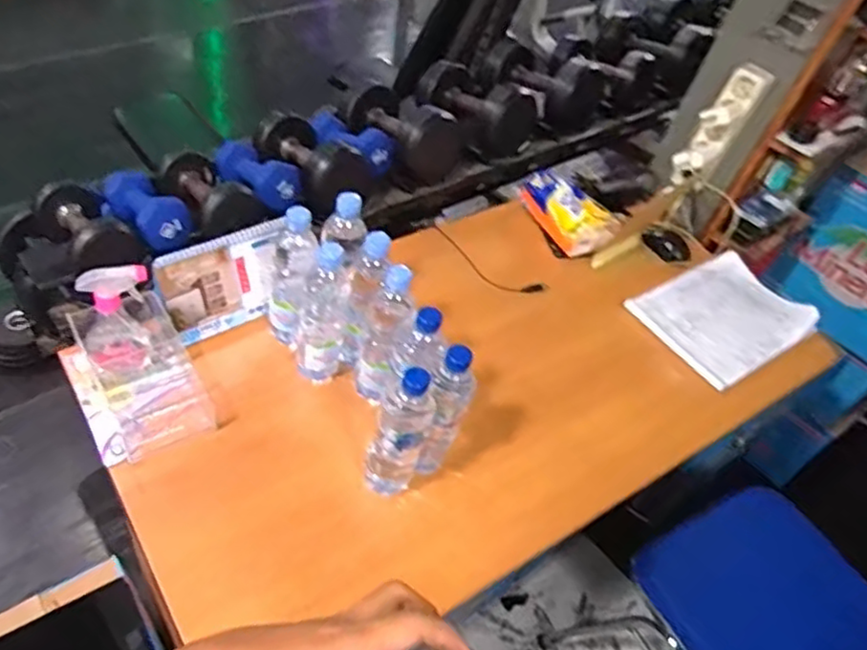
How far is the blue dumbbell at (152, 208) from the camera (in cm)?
114.9
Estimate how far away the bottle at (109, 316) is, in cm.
94.7
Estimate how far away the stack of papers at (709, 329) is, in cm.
126.0
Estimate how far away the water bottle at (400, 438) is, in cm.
84.6
